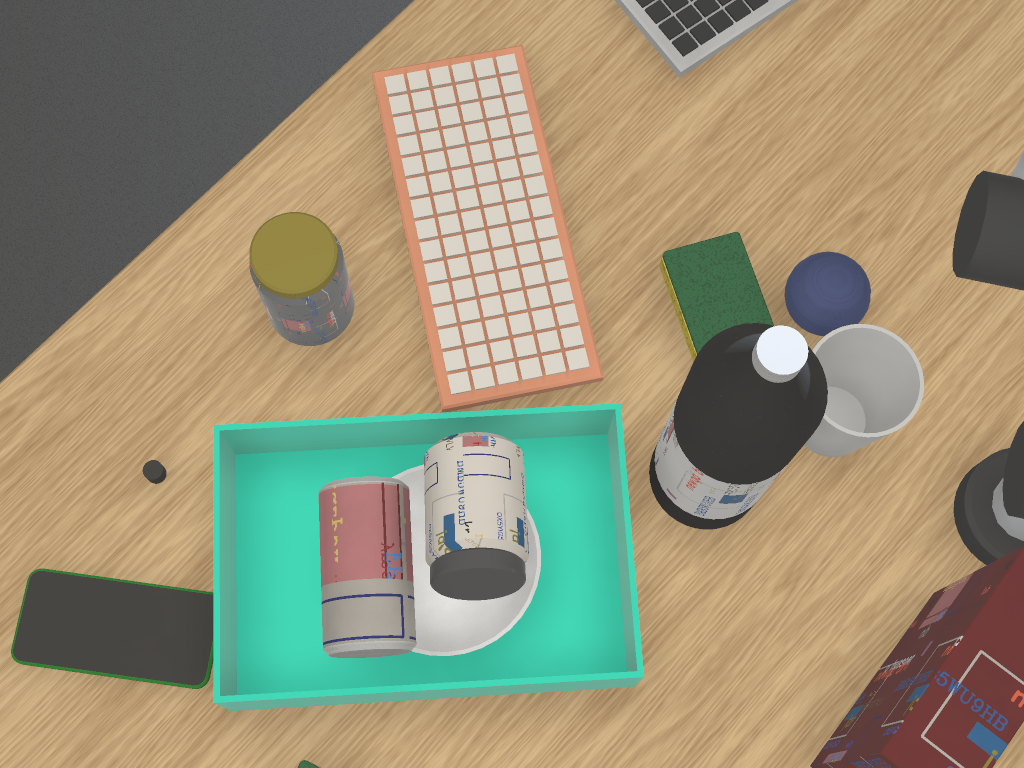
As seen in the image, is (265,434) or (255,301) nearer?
(265,434)

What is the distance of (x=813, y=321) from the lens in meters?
1.132

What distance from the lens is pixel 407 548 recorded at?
104.4 cm

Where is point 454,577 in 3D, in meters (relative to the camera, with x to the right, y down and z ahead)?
(-0.040, 0.135, 1.015)

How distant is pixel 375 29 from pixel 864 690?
5.048 feet

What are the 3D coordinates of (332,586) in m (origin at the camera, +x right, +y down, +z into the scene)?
(-0.126, 0.142, 1.024)

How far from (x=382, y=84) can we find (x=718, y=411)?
0.481 meters

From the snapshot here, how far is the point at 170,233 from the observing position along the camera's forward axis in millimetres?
1193

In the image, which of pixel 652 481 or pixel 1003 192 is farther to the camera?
pixel 652 481

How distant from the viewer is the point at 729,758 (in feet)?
3.541

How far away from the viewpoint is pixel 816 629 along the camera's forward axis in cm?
110.8

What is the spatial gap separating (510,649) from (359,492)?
0.175 meters

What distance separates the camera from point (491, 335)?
1154 mm

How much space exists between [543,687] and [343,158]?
0.468m

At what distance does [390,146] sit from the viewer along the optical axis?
120.4 centimetres

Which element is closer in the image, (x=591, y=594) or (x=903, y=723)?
(x=903, y=723)

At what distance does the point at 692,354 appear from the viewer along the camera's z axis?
1162 mm
